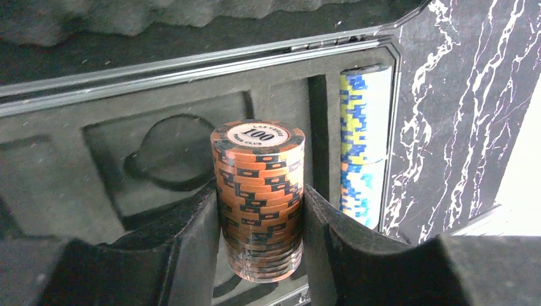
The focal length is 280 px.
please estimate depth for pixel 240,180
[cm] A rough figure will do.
approximately 11 cm
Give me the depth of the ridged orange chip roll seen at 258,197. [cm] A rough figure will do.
approximately 11 cm
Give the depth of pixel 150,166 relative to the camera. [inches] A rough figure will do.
approximately 7 in
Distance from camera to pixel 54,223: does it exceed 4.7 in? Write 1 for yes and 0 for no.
1
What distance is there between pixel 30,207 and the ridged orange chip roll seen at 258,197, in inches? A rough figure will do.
approximately 5 in
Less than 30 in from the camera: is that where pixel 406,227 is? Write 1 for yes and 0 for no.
1
